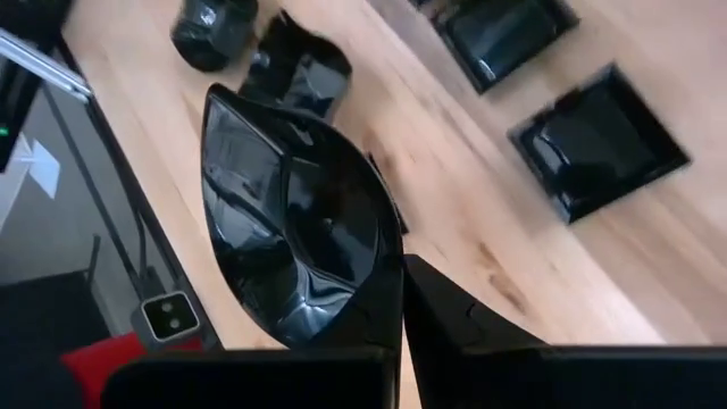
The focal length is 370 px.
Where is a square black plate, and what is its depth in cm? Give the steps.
Pixel: (596, 147)
Edges: (563, 95), (628, 193)
Apparent size = sqrt((628 - 563)^2 + (193 - 95)^2) = 118 px
Physical size: about 6.3 cm
Distance = focal length * physical size / apparent size = 370 * 6.3 / 118 = 19.8 cm
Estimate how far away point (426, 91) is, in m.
0.250
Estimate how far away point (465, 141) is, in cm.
23.8
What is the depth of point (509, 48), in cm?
21.5
